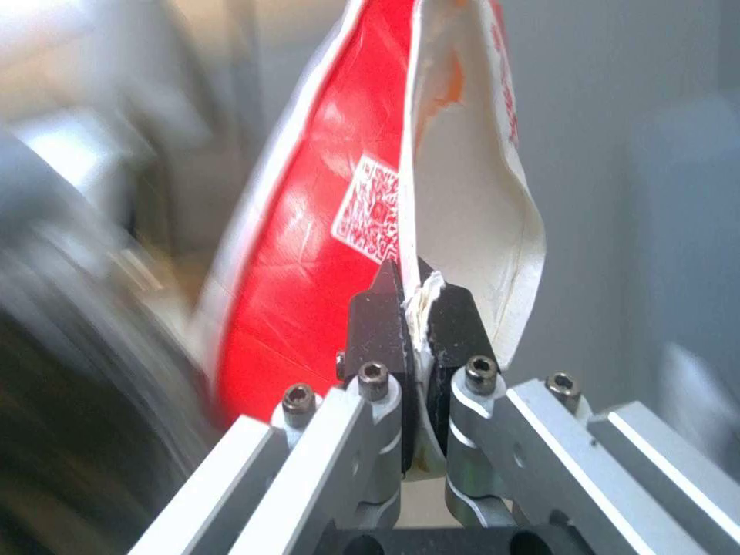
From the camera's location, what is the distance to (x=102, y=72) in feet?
2.465

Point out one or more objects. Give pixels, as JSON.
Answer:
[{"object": "red-and-white snack wrapper", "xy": [340, 232]}]

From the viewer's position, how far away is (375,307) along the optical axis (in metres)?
0.116

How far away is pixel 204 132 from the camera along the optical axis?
850 mm
